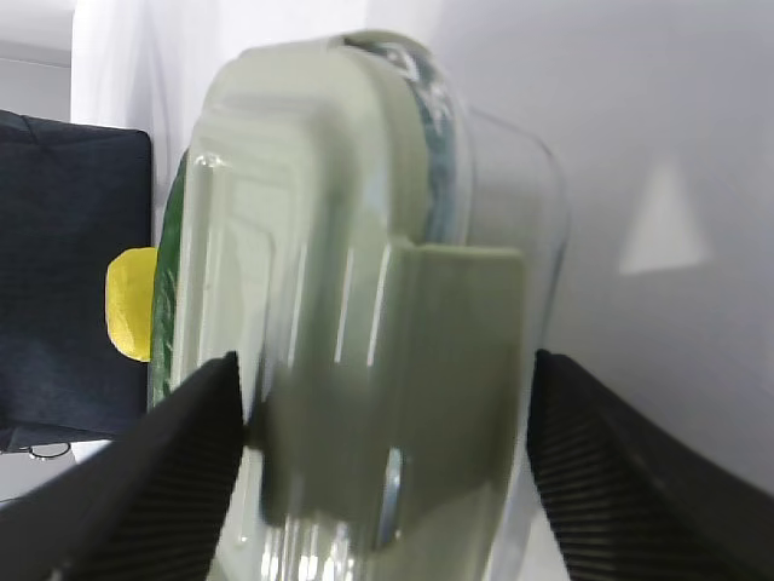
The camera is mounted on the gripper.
Question: Quick sanity check: is the lunch box seen at (364,291) closer than 0.89 in to the end effector tips? (Y/N)
Answer: N

